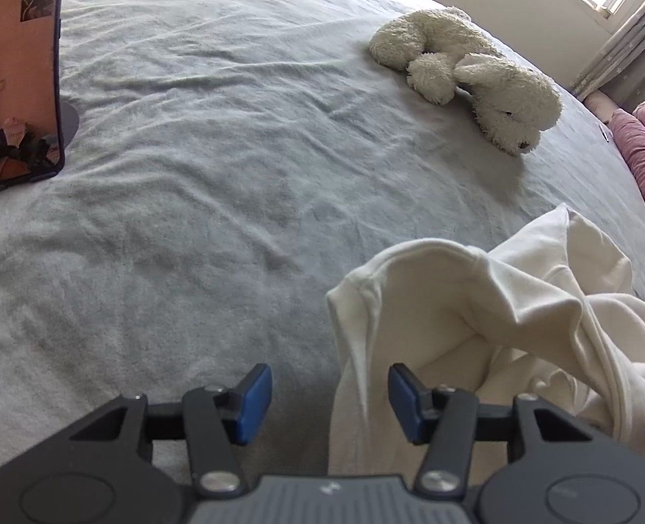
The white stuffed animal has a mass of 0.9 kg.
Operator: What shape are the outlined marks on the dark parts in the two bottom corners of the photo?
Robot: The outlined marks look oval.
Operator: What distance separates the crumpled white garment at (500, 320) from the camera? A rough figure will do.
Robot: 15 centimetres or so.
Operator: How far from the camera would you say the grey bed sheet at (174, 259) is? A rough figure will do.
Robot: Close to 19 centimetres.
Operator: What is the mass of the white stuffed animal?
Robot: The white stuffed animal has a mass of 0.9 kg.
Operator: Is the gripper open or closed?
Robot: The gripper is open.
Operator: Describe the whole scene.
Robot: A gripper with blue tips is held over a wrinkled grey sheet. A crumpled white cloth lies at the lower right, and a fluffy white stuffed animal lies farther back. Part of a device with a screen shows at the left edge, and something pink is at the right edge.
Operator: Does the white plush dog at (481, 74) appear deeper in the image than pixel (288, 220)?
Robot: Yes
